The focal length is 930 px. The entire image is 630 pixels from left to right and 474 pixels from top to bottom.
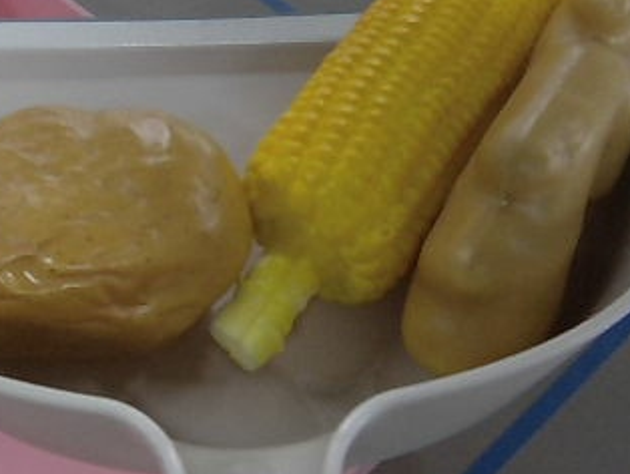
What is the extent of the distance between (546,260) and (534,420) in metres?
0.280

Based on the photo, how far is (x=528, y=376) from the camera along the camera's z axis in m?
0.168

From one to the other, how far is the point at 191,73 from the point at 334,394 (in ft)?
0.301

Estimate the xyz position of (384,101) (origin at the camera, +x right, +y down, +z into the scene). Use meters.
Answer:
(0.014, -0.028, 0.198)

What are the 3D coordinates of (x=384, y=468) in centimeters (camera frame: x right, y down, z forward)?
(3.1, 10.5, 42.8)

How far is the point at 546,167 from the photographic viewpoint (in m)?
0.184

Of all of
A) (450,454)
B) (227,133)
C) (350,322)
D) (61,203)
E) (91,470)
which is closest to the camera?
(61,203)

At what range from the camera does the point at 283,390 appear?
197 millimetres

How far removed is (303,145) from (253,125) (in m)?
0.037

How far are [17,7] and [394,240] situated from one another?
0.349 m

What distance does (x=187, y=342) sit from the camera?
198 mm

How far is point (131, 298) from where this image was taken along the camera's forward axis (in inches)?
7.10

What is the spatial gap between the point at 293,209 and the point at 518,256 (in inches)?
1.77

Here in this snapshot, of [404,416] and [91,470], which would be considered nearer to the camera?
[404,416]

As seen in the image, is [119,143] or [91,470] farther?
[91,470]

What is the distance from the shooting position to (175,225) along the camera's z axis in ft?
0.604

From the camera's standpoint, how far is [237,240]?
7.59 inches

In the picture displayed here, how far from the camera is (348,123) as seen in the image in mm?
196

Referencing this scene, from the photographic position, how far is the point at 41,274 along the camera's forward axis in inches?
6.93

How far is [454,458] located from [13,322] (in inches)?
11.65

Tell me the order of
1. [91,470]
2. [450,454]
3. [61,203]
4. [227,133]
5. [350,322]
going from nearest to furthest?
[61,203], [350,322], [227,133], [91,470], [450,454]

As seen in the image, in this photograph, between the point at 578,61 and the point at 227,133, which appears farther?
the point at 227,133

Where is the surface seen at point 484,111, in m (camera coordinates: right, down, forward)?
(0.036, -0.027, 0.204)
